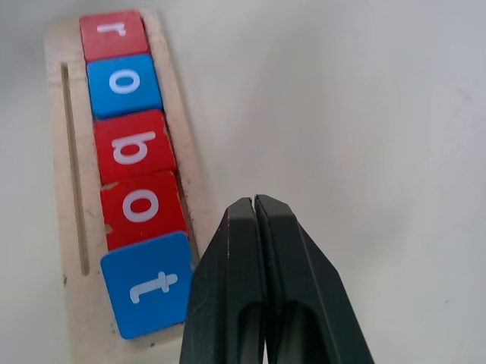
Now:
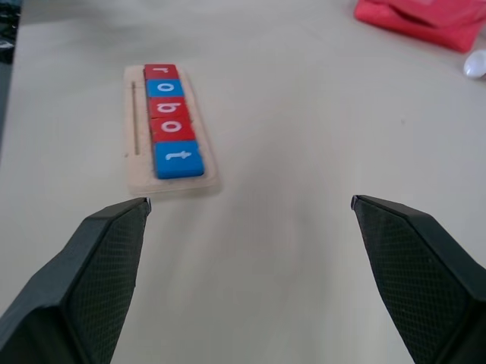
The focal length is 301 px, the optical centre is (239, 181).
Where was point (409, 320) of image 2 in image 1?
on the gripper
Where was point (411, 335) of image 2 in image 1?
on the gripper
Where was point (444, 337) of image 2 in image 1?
on the gripper
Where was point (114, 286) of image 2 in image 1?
on the gripper
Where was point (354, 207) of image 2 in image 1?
on the gripper
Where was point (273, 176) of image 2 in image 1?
hidden
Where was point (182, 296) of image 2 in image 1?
out of view
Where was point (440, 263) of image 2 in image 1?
on the gripper
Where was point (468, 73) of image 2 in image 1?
out of view
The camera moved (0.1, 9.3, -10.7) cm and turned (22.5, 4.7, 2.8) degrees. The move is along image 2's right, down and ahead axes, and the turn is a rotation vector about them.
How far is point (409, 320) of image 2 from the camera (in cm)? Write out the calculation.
Match in image 1: it moves with the camera, so can't triangulate
Estimated depth ≈ 7.2 cm
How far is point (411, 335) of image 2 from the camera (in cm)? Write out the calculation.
Match in image 1: it moves with the camera, so can't triangulate
Estimated depth ≈ 7.1 cm
